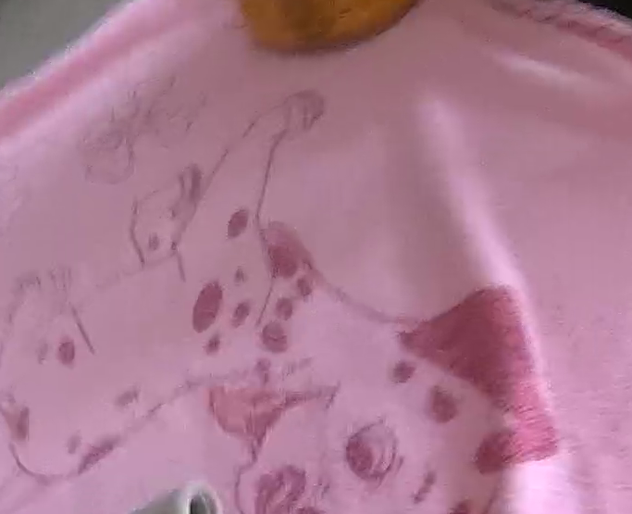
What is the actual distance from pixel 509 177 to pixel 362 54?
93 millimetres

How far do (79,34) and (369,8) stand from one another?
50.87 inches

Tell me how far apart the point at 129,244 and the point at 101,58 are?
5.39 inches

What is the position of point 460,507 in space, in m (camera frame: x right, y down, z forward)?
(0.036, 0.057, 0.152)

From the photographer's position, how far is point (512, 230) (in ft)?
0.634

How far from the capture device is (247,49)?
11.96 inches

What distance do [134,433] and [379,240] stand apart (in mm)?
94

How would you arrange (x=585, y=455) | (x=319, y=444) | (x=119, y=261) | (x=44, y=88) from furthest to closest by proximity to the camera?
(x=44, y=88) → (x=119, y=261) → (x=319, y=444) → (x=585, y=455)

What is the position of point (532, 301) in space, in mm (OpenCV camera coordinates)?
(58, 10, 178)

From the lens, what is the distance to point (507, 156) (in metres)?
0.210

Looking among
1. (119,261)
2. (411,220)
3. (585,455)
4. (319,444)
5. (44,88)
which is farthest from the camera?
(44,88)

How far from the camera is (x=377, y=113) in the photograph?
0.244 metres

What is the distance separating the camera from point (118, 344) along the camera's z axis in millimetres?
221

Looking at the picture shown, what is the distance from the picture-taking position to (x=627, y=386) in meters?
0.154

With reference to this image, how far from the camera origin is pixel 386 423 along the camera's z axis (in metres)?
0.173

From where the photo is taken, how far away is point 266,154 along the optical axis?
0.833 feet

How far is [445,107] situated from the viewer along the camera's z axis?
23.2 centimetres

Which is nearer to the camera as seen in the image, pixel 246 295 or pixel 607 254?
pixel 607 254

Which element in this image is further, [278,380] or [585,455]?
[278,380]

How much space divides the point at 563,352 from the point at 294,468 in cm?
7.6

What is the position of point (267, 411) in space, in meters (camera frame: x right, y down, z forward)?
(-0.013, 0.043, 0.188)

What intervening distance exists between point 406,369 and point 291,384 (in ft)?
0.110
